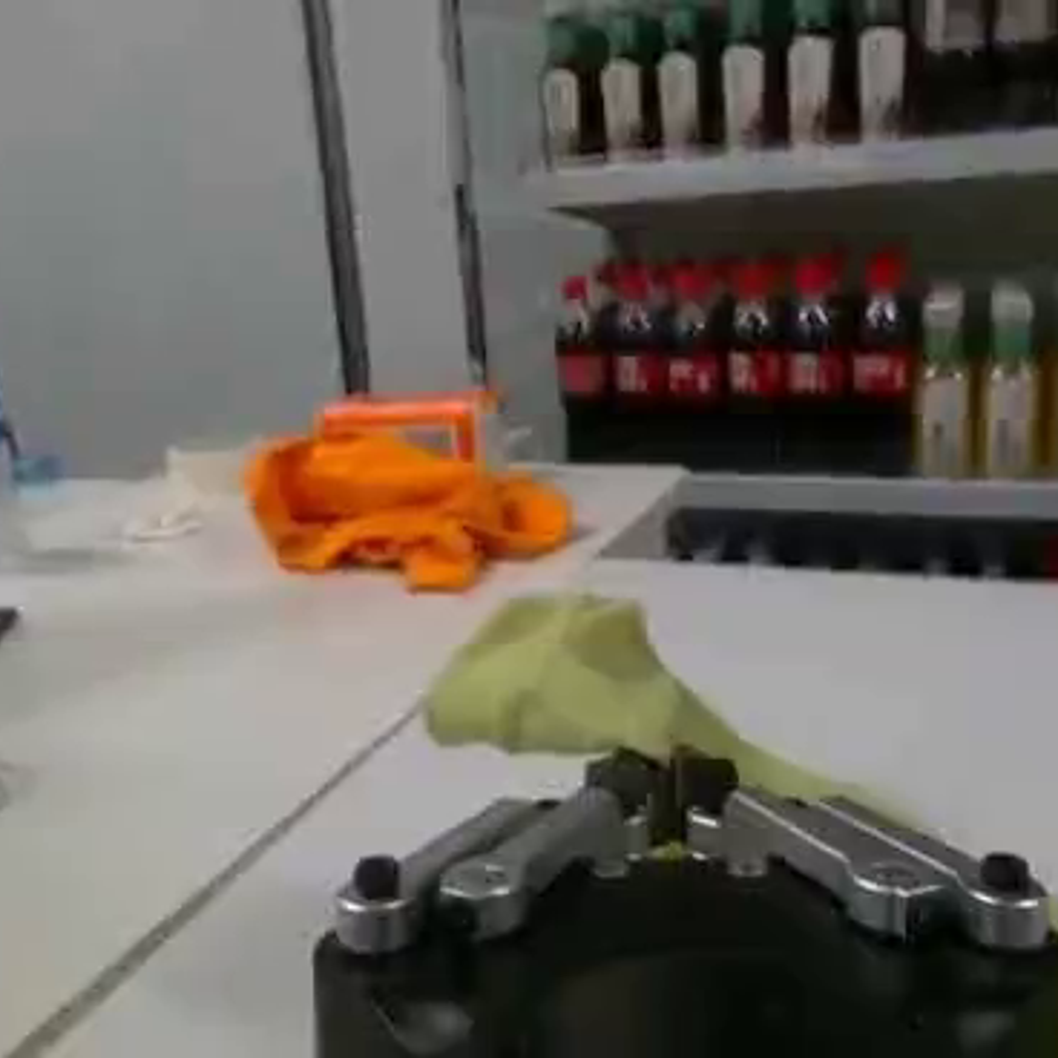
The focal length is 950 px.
Longest side of the fabric at pixel (360, 501) — how long? Reply in plain English.
A ruler laid along the fabric at pixel (360, 501) would read about 9.6 inches.
What's the depth of the fabric at pixel (360, 501) in this frame? Reply in plain English.
The distance from the camera to the fabric at pixel (360, 501) is 28.0 inches.
